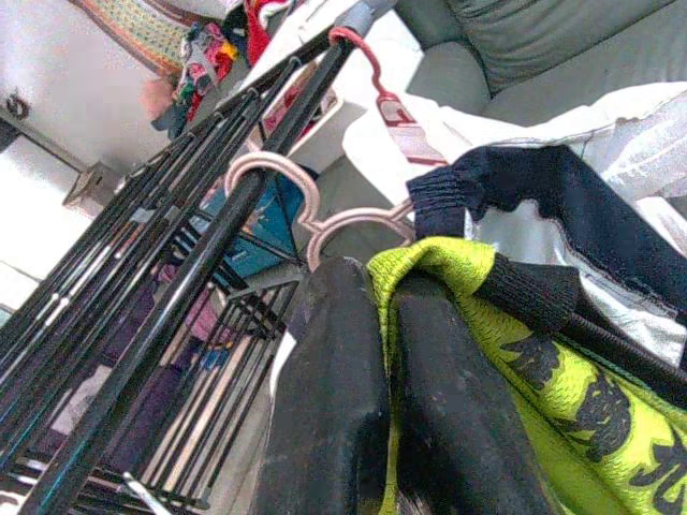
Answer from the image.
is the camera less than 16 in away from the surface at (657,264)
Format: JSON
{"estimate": true}
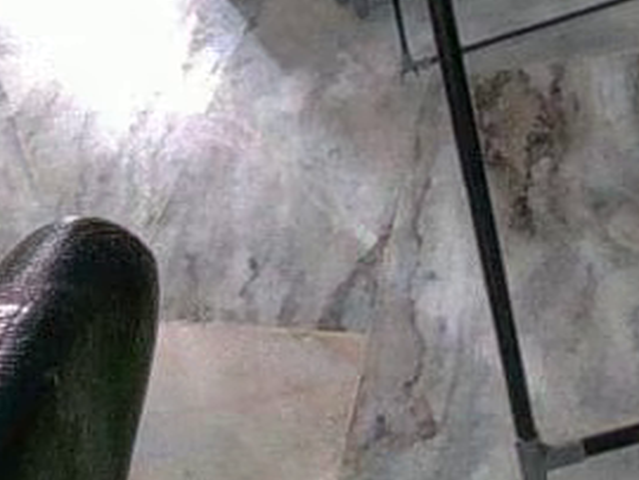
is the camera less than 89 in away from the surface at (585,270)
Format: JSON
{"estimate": true}
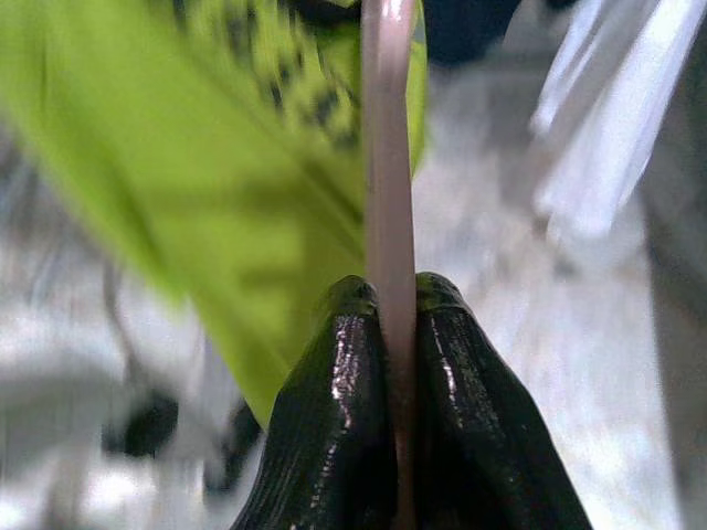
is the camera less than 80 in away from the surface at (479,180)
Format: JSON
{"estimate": true}
